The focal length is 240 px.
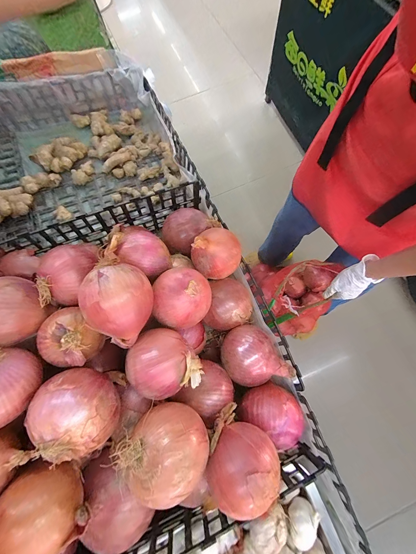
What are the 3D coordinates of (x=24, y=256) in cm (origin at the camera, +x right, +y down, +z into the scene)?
(-27.6, -3.3, 36.5)

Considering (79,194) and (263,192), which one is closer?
(79,194)

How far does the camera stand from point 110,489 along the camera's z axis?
0.300 m

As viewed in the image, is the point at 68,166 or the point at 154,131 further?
the point at 154,131

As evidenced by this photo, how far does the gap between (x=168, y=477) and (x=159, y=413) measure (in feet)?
0.190

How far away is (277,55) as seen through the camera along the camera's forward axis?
1.220 metres

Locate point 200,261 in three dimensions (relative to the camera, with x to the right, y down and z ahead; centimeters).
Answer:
(-1.2, -2.7, 38.0)

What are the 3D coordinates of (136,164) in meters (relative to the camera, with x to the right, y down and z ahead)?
(-0.164, -0.262, 0.544)

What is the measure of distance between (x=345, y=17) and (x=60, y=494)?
1407 mm

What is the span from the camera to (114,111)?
0.584 m

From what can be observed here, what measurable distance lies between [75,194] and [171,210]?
227mm

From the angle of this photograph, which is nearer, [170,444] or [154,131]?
[170,444]

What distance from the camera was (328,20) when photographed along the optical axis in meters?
0.856

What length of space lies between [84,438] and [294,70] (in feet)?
5.144

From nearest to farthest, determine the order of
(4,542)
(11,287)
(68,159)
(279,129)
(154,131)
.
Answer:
(4,542) < (11,287) < (68,159) < (154,131) < (279,129)

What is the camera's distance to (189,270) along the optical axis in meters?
0.346

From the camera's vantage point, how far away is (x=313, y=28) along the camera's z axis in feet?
3.017

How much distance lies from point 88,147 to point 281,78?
1.274 metres

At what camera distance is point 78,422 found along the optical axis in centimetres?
25.4

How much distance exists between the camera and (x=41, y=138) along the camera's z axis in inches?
21.80

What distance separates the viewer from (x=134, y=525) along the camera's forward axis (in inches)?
11.56

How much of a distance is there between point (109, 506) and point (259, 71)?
2286 mm

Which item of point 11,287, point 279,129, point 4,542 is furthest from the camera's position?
point 279,129
